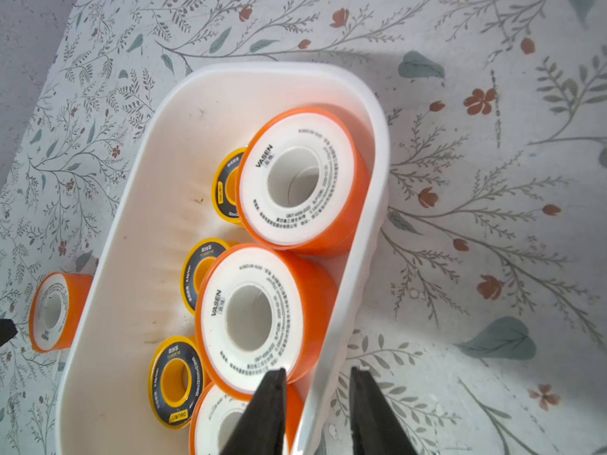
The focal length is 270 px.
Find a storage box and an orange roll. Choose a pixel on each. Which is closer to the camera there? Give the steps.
Storage box: pixel (128, 265), depth ≈ 18.3 cm
Orange roll: pixel (253, 192), depth ≈ 15.3 cm
Compare the depths: 15.3 < 18.3
Answer: orange roll
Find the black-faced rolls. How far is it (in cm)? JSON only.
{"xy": [158, 374], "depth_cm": 20.0}
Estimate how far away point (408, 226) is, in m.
0.166
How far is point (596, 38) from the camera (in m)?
0.143
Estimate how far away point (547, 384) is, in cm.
12.8
